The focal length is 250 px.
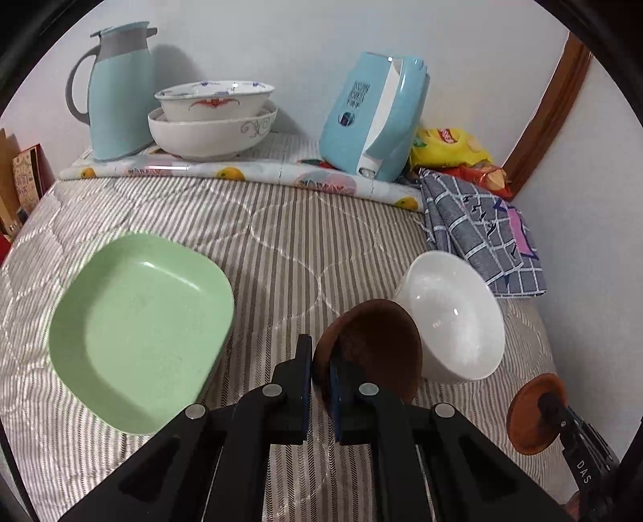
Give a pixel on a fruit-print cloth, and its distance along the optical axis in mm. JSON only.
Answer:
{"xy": [225, 171], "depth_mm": 273}

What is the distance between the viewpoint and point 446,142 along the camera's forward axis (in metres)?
0.362

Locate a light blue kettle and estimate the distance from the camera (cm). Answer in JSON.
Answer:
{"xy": [378, 117], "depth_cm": 26.7}

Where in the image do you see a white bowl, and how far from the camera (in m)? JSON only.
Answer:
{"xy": [454, 317], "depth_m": 0.222}

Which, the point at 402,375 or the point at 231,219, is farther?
the point at 231,219

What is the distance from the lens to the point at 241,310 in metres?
0.200

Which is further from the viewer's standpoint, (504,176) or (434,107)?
(434,107)

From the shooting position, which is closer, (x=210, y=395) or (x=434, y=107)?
(x=210, y=395)

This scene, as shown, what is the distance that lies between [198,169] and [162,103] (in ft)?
0.383

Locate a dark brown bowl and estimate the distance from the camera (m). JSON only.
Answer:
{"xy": [374, 349], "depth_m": 0.131}

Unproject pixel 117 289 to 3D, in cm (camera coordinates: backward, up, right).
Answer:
(-16.1, -0.9, -17.2)

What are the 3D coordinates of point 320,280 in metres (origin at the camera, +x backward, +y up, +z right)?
(-0.238, -0.001, 0.003)

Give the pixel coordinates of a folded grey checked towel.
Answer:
(482,237)

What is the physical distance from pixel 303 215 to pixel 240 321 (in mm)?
149

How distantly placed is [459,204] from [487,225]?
0.288ft

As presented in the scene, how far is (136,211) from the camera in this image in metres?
0.228

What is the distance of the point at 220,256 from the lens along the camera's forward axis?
223mm

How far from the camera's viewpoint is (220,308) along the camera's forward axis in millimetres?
166

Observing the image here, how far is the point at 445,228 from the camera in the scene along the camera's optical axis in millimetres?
293

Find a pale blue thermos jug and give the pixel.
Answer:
(117, 92)

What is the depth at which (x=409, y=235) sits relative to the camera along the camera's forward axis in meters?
0.313

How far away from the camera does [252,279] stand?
0.219 meters

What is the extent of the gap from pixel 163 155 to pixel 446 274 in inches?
15.67
